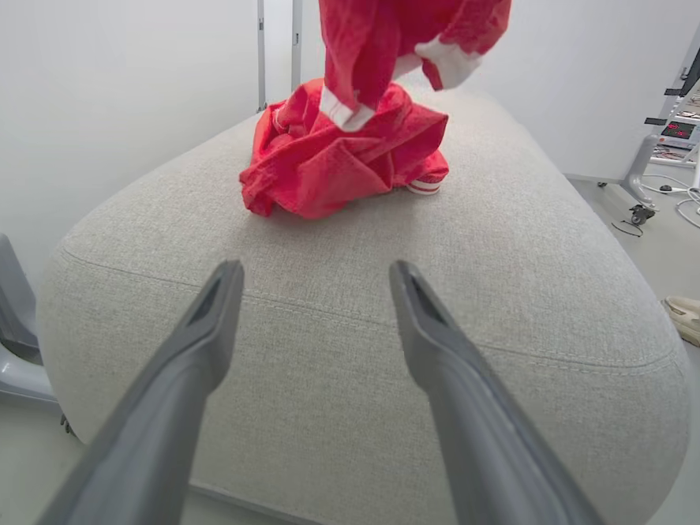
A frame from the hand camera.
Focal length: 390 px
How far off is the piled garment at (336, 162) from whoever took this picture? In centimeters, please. 27.1 centimeters
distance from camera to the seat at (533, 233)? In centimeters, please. 33.3 centimeters
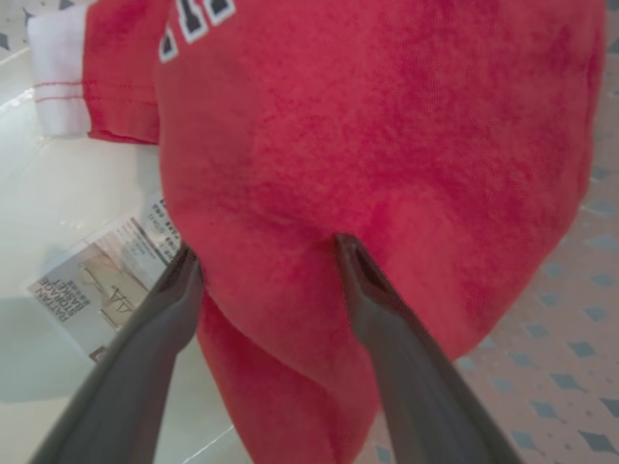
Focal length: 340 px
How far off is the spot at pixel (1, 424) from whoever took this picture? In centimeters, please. 13.0 centimeters
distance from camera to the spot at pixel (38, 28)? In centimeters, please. 10.4 centimeters
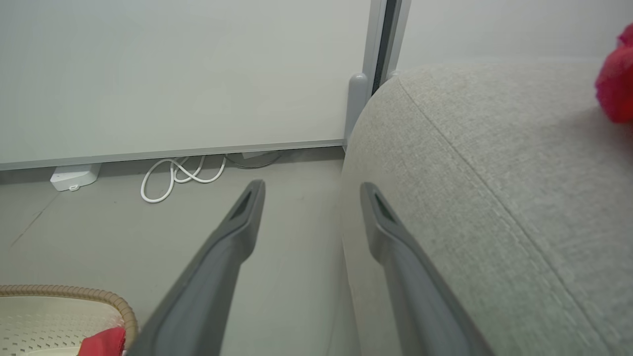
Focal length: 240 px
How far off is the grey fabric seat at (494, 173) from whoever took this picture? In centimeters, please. 12.3 centimeters
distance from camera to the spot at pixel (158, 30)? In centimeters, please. 40.6 centimeters
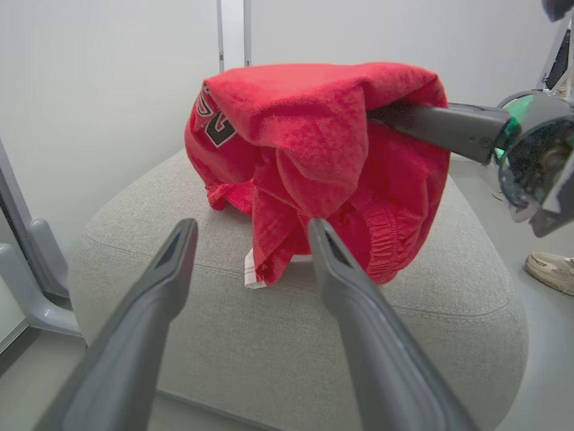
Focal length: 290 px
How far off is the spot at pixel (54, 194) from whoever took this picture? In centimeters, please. 56.0 centimeters
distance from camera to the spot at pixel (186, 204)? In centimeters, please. 37.0 centimeters
